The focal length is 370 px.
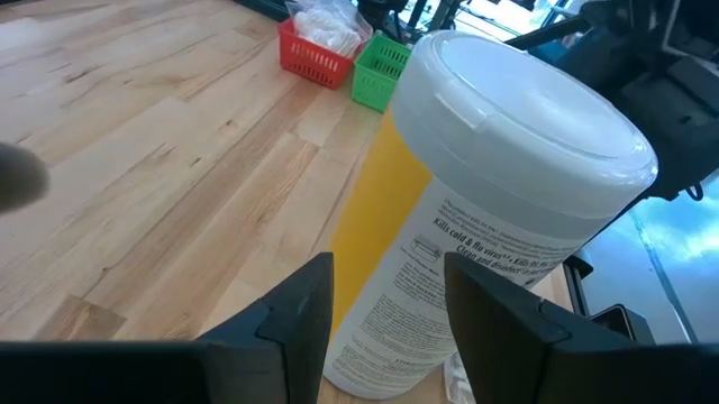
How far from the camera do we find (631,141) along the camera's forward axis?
141 millimetres

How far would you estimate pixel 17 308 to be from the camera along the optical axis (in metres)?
0.220

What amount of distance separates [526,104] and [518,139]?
0.028m

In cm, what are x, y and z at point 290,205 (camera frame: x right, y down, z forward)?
(-6.9, 0.0, 35.3)

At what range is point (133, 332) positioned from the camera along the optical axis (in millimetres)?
232

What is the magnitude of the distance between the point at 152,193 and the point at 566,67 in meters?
0.351

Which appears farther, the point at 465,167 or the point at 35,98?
the point at 35,98

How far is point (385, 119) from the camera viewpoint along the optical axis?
0.156 metres

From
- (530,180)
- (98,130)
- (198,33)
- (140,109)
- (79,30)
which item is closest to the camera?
(530,180)

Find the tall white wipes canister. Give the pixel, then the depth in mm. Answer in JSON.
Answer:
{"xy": [493, 192], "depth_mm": 122}

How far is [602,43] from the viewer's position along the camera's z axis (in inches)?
10.12

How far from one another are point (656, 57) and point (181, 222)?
364 millimetres

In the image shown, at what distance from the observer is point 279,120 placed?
1.452 ft

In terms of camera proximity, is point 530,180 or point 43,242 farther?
point 43,242

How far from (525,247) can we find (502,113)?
0.164ft

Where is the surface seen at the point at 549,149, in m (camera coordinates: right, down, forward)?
(0.059, -0.018, 0.114)

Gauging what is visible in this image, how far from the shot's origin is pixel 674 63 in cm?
23.2

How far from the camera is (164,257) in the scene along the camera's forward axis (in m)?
0.274
